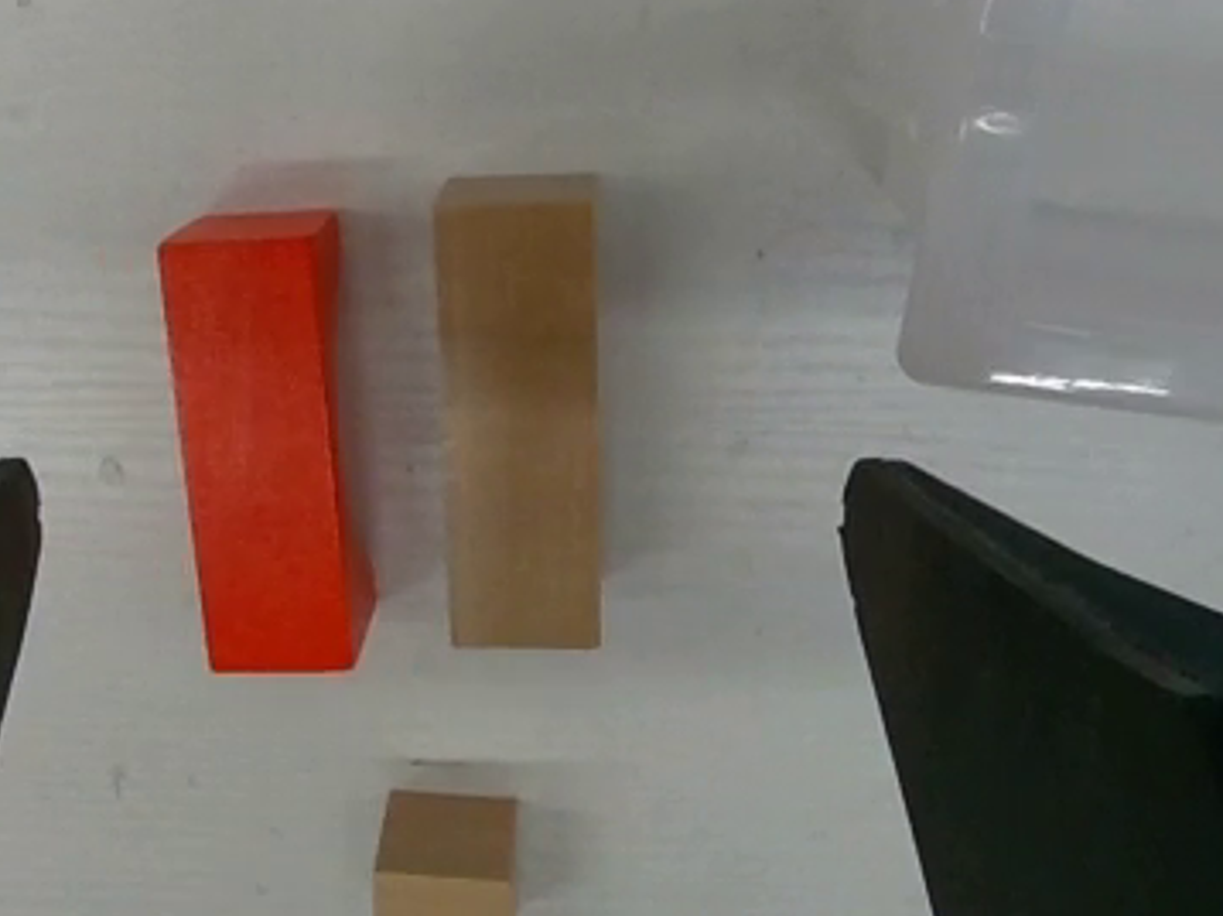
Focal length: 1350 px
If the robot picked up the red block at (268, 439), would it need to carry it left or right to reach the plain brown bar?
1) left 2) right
2) right

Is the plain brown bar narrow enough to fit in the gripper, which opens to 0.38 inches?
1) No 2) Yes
1) No

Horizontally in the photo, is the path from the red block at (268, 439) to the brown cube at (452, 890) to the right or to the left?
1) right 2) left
1) right

